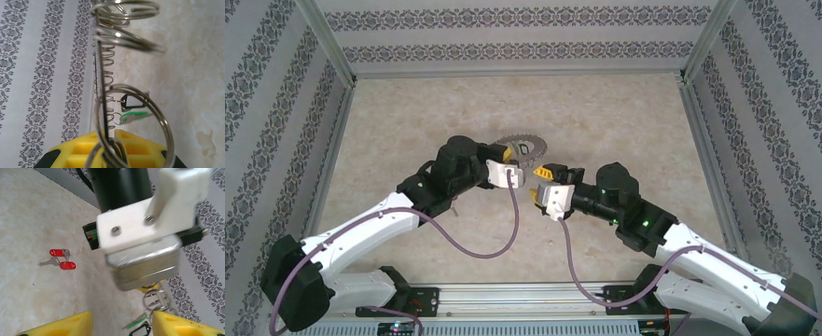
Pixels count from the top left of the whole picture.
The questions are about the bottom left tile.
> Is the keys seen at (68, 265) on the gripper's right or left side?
left
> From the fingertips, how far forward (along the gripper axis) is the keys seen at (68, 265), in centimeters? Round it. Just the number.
29
